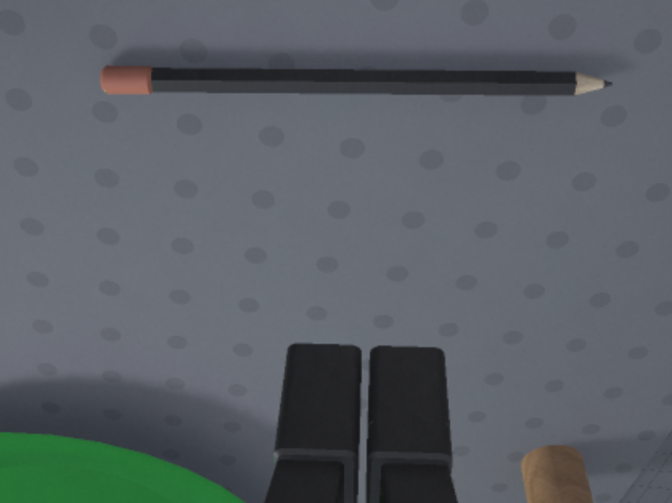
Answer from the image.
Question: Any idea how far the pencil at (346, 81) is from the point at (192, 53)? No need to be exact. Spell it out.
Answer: forty millimetres

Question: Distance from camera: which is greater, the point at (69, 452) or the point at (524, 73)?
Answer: the point at (69, 452)

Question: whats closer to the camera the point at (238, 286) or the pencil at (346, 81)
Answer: the pencil at (346, 81)

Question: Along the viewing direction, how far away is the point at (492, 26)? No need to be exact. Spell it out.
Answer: two hundred four millimetres

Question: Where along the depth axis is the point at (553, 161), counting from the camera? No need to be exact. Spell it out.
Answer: two hundred thirty-one millimetres

